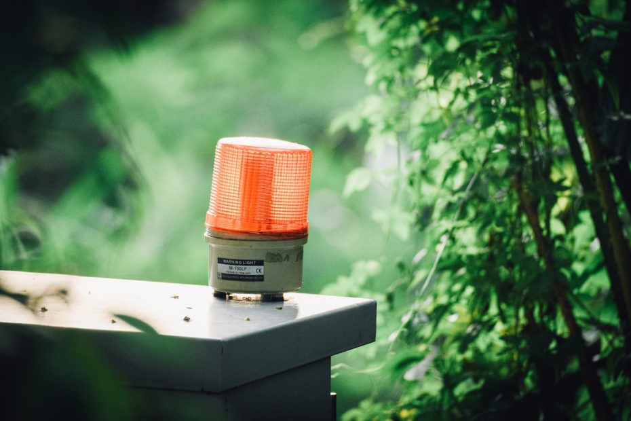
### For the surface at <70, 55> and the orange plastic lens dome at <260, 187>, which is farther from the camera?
orange plastic lens dome at <260, 187>

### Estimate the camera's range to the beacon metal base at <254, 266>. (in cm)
100.0

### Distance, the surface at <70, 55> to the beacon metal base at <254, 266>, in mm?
459

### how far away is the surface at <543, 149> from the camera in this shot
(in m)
1.286

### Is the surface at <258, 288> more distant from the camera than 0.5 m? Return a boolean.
True

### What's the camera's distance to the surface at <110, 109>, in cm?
58.8

